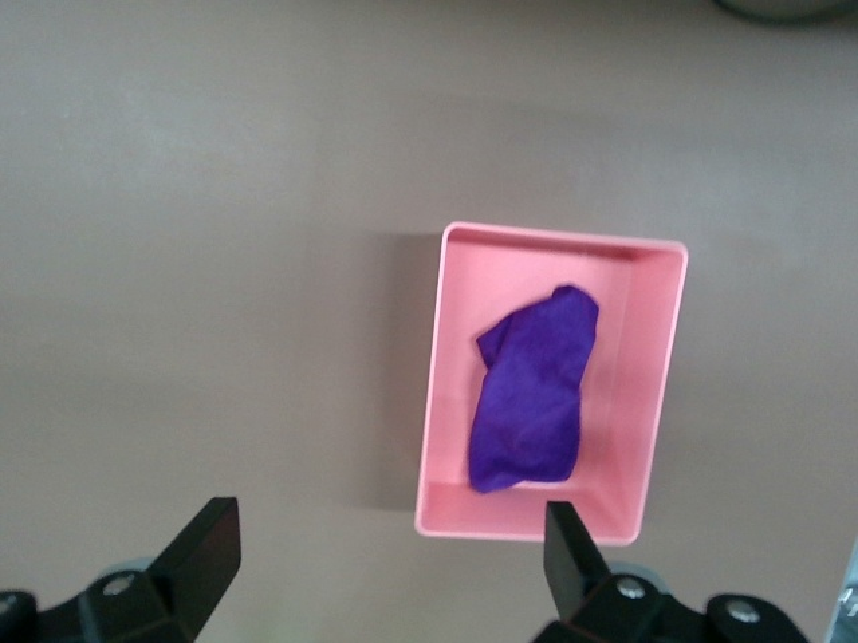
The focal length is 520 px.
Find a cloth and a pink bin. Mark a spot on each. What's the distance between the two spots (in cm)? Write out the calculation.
Cloth: pixel (526, 432), depth ≈ 60.3 cm
Pink bin: pixel (499, 268), depth ≈ 59.0 cm
Gap across the image ≈ 19.1 cm
Depth gap = 60.3 − 59.0 = 1.3 cm
Distance = √(gap across the image² + depth gap²) = √(19.1² + 1.3²) = 19.1 cm
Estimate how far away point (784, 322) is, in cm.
62.6
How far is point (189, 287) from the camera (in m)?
0.574
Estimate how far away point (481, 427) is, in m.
0.604
